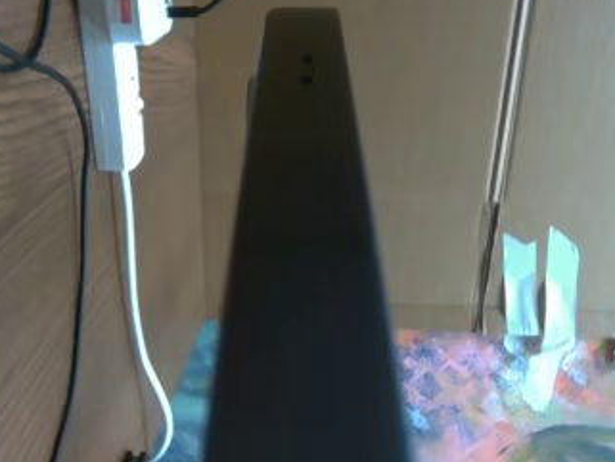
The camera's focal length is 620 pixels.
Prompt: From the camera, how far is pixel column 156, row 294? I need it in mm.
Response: 697

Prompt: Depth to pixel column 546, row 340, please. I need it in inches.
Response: 39.7

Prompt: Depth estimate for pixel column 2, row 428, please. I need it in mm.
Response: 365

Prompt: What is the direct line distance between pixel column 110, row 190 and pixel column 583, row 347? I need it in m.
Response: 0.816

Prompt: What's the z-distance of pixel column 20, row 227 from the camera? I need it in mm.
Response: 382

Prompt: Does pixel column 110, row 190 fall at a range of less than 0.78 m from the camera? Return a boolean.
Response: true

